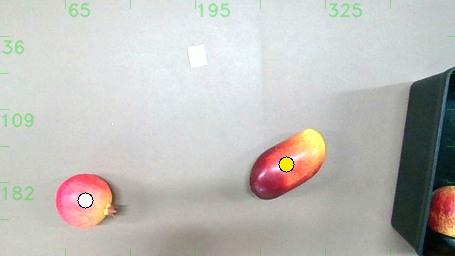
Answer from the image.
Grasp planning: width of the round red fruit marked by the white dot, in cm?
8.0

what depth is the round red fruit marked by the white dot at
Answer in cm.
50.0

